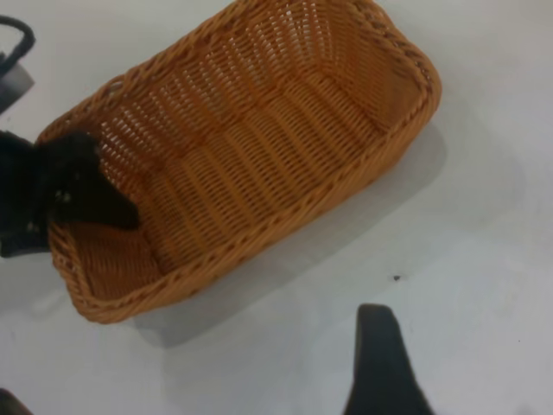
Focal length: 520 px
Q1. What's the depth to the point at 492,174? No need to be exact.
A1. 389 mm

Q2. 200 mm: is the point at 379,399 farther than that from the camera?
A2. no

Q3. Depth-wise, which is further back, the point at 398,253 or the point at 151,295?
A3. the point at 398,253

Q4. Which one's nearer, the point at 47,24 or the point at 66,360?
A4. the point at 66,360

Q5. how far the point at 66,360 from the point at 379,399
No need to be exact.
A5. 395 mm

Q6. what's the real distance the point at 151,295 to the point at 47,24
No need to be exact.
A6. 438 mm

